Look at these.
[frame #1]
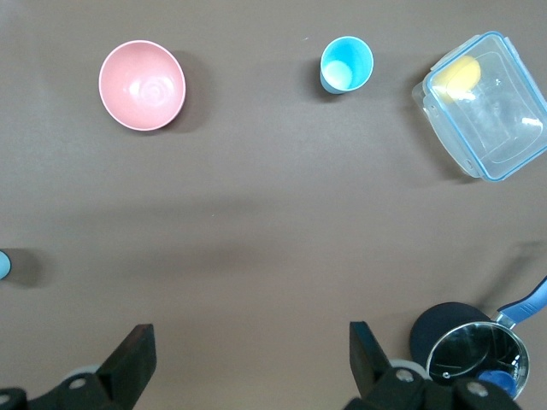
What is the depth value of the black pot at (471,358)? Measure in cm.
56.7

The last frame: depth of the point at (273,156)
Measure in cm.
57.4

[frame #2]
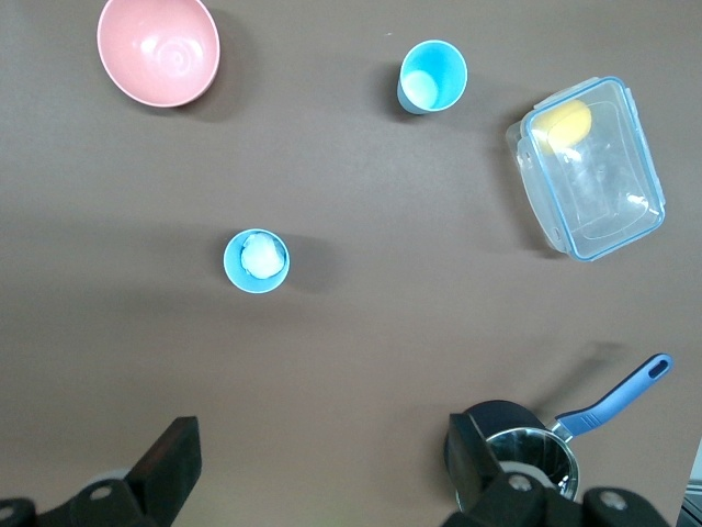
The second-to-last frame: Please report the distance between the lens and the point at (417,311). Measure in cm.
61.9

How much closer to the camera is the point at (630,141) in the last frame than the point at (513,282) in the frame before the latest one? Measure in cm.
8.2

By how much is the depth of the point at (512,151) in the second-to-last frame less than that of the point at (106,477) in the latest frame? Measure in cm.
8.8

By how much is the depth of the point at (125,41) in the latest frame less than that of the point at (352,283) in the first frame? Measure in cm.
10.7

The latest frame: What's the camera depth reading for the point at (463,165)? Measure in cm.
57.3

